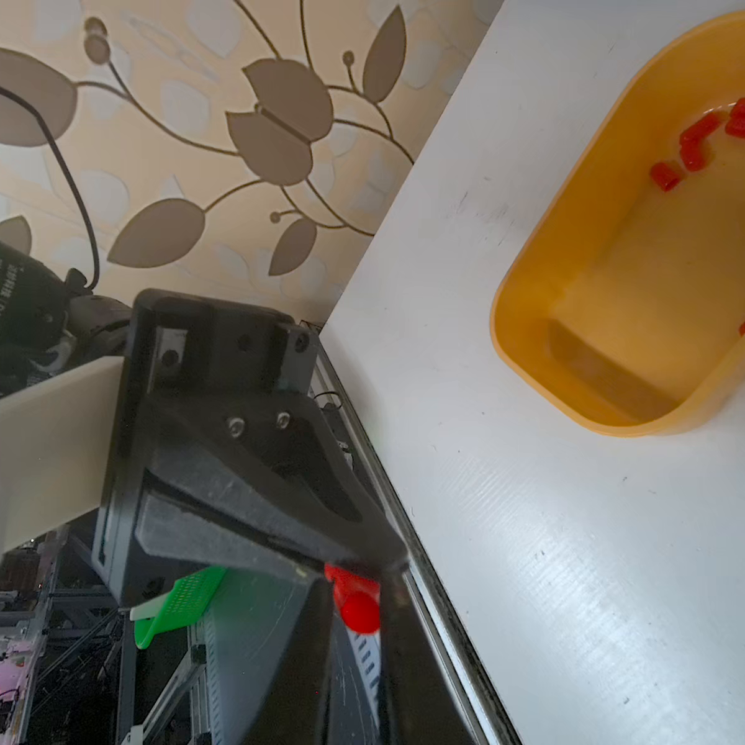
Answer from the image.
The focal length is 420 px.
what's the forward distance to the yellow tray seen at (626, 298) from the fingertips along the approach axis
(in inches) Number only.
9.9
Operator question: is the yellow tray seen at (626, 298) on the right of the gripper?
yep
